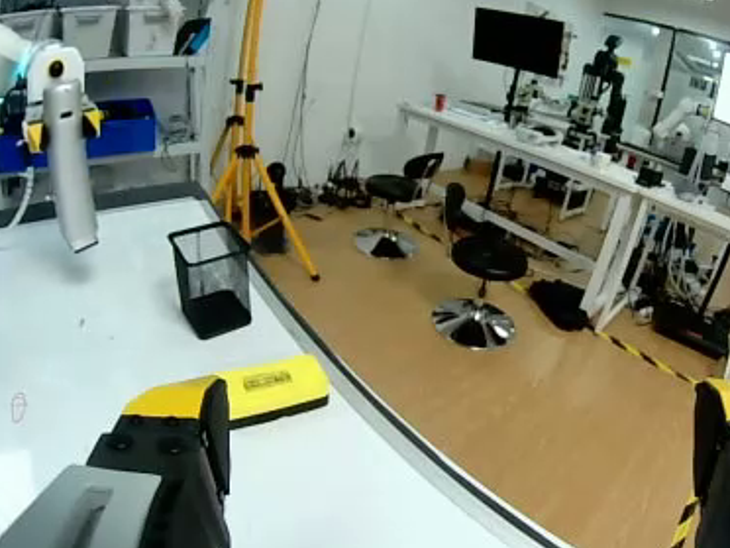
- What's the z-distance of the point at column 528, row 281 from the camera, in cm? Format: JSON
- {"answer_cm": 218.2}
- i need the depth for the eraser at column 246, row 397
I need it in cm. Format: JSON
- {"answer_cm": 34.6}
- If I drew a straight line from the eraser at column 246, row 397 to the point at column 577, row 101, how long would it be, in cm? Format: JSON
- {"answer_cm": 349.5}
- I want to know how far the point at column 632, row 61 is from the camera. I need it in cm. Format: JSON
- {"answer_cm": 397.8}
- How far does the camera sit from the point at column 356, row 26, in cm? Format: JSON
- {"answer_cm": 255.1}
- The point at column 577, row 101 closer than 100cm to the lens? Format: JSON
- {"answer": false}
